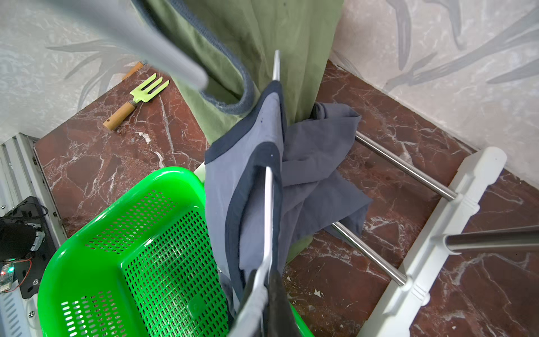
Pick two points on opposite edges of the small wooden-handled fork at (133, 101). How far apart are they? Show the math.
True size ~ 18.6 cm
Endpoints: (104, 125), (162, 78)
Size in the image = sqrt((162 - 104)**2 + (125 - 78)**2) = 75 px
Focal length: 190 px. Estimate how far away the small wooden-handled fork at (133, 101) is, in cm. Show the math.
Distance from the camera = focal length * true size / size in the image = 190 * 18.6 / 75 = 47.1 cm
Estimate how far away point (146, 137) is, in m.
0.466
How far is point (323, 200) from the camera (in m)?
0.330
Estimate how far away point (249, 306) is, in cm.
6.9
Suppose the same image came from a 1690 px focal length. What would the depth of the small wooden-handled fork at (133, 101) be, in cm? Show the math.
Distance from the camera = focal length * true size / size in the image = 1690 * 18.6 / 75 = 419.1 cm
